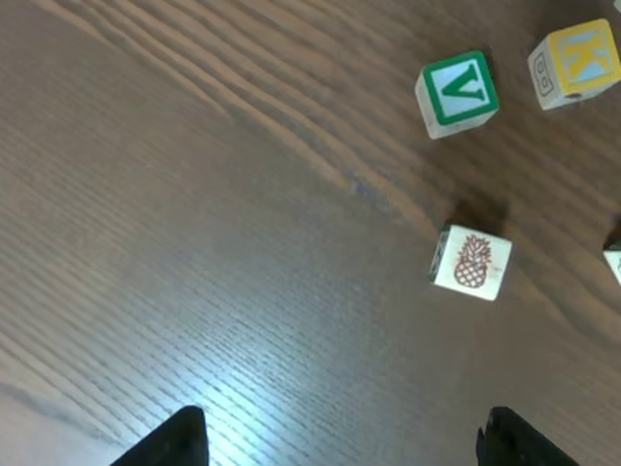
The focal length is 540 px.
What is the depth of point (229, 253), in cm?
28.6
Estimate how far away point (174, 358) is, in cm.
28.7
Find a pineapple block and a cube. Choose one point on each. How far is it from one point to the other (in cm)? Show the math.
Pineapple block: pixel (472, 258), depth ≈ 25.1 cm
Cube: pixel (574, 61), depth ≈ 24.9 cm
Difference across the image ≈ 10.4 cm
Depth difference = 25.1 - 24.9 = 0.2 cm
Distance = sqrt(difference across the image^2 + depth difference^2) = sqrt(10.4^2 + 0.2^2) = 10.4 cm
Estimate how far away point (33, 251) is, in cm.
29.0
